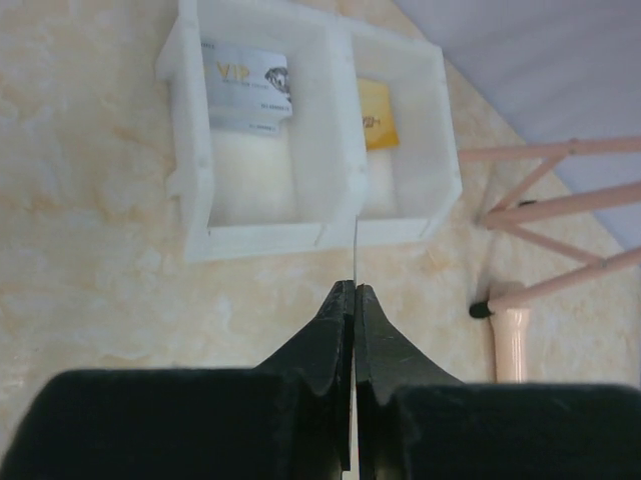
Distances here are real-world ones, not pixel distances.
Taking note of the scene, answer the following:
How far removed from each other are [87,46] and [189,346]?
0.23 m

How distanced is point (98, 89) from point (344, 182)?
18.6 cm

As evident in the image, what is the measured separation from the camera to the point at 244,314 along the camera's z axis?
350mm

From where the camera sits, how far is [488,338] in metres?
0.50

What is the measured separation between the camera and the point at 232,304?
0.35 meters

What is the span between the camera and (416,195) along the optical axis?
0.43 metres

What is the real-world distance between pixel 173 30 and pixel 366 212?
0.23m

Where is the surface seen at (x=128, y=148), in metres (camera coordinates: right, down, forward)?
(-0.137, -0.066, 0.321)

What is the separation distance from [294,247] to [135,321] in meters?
0.12

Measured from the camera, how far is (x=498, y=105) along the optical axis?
57.3cm

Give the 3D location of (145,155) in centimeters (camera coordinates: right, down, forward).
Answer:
(-12.7, -6.2, 32.6)

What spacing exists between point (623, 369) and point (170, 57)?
79.9 cm

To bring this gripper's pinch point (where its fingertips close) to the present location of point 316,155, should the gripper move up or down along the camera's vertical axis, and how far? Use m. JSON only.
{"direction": "up", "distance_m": 0.088}

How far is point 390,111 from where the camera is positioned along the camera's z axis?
43.7 cm

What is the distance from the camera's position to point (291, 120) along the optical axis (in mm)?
382

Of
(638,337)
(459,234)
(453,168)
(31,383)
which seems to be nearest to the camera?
(31,383)

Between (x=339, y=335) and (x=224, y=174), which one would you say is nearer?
(x=339, y=335)

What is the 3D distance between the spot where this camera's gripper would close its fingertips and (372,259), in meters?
0.28

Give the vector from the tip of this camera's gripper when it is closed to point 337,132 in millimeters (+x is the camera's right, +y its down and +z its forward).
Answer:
(2, -102, 182)

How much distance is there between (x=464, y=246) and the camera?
1.647 feet

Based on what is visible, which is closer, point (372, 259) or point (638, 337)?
point (372, 259)

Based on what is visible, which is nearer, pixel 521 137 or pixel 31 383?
pixel 31 383

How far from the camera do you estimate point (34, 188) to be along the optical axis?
0.29 m

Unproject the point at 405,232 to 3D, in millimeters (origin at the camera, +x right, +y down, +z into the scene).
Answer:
(80, -7, 404)

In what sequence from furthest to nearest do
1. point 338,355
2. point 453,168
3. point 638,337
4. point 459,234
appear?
point 638,337, point 459,234, point 453,168, point 338,355

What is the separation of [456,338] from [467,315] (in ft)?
0.11

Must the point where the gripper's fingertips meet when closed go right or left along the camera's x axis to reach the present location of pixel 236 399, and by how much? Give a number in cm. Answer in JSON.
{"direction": "left", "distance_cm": 1.8}
